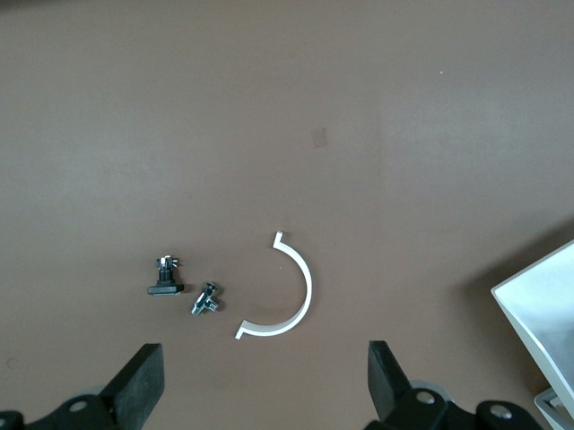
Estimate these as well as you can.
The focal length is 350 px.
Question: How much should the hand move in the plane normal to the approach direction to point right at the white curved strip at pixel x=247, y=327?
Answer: It's 0.061m to the left and 0.158m down in the gripper's frame.

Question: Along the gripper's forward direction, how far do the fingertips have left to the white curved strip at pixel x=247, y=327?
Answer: 0.410m along the approach axis.

